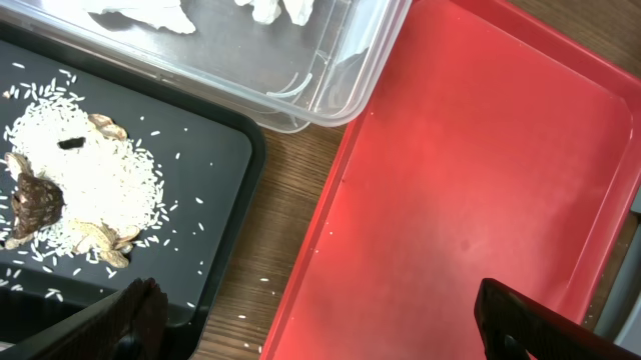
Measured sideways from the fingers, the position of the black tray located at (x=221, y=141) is 7.6 cm left.
